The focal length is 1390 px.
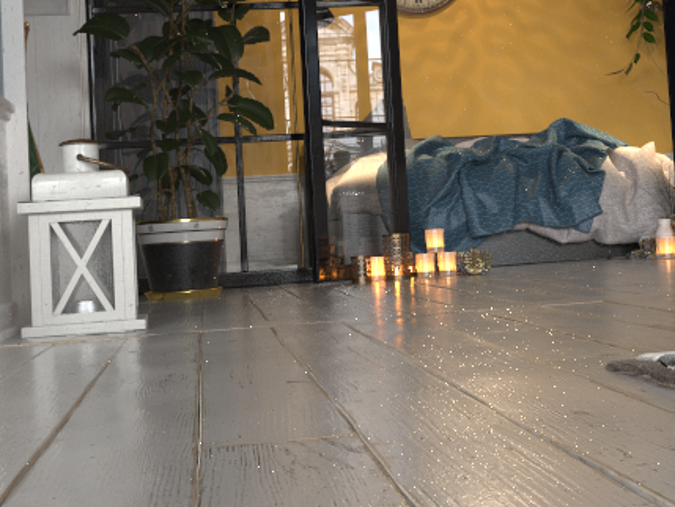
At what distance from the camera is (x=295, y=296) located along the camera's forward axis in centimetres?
485

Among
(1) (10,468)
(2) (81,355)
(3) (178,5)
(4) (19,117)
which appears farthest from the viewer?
(3) (178,5)

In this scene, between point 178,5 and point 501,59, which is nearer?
point 178,5

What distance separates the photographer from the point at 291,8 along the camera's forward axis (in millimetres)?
6102

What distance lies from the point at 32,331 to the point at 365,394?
1849 mm

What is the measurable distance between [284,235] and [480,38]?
10.7ft

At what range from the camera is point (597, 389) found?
1631 millimetres

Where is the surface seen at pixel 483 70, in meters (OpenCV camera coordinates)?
(0.94, -1.18, 8.87)

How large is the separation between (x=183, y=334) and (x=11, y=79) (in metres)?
1.07

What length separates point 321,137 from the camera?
225 inches

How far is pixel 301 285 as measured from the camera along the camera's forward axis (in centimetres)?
582

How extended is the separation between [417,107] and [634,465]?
25.6 feet

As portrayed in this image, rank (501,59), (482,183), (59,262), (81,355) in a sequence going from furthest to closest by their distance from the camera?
(501,59) > (482,183) > (59,262) > (81,355)

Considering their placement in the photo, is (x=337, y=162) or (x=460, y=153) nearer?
(x=337, y=162)

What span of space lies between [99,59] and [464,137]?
3.28 m

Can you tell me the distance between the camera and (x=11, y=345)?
3207 millimetres

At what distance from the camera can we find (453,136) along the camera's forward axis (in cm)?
886

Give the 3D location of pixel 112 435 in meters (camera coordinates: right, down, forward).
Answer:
(-0.24, 0.20, 1.58)

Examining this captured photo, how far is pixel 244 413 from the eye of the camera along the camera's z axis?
5.46 feet

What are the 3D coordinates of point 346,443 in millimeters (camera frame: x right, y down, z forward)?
(11, 181, 1372)

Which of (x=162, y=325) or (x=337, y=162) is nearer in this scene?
(x=162, y=325)

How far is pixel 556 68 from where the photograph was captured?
29.3ft

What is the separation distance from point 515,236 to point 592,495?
18.8 feet
